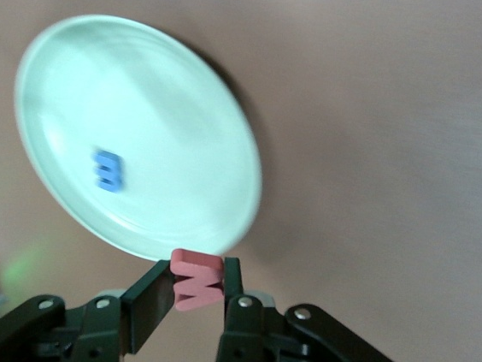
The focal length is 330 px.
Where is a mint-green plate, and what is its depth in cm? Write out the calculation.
Pixel: (108, 84)
Edges: (36, 37), (239, 240)
Apparent size = √((239 - 36)² + (240 - 37)²) = 287 px
True size ≈ 19.7 cm
Depth = focal length · true size / apparent size = 330 · 19.7 / 287 = 22.7 cm
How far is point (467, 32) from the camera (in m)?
0.160
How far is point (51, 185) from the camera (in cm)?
29.4
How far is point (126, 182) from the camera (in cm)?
29.1
